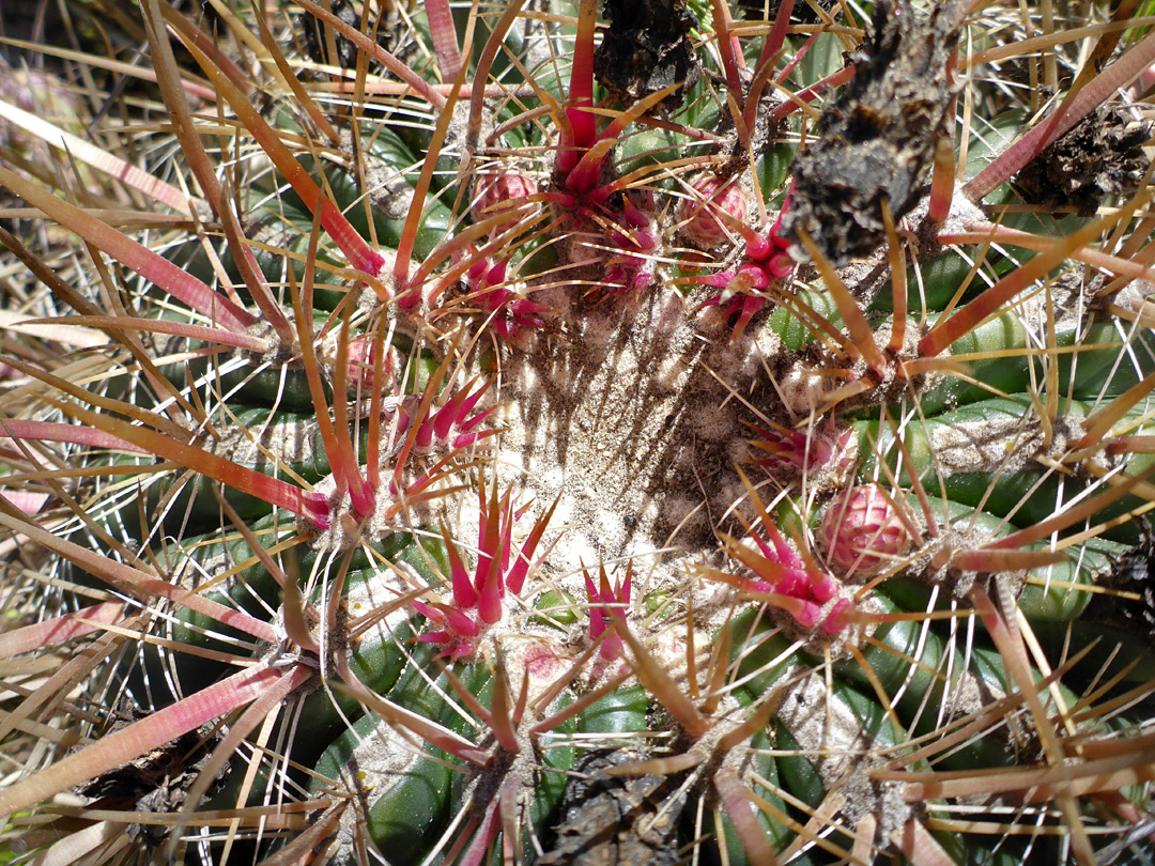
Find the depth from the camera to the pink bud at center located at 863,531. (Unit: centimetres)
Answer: The camera is separated from the pink bud at center located at 863,531 by 20.0 cm.
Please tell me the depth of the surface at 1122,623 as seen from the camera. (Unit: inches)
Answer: The camera sees the surface at 1122,623 at a depth of 7.8 in.
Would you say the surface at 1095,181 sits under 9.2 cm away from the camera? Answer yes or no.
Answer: No
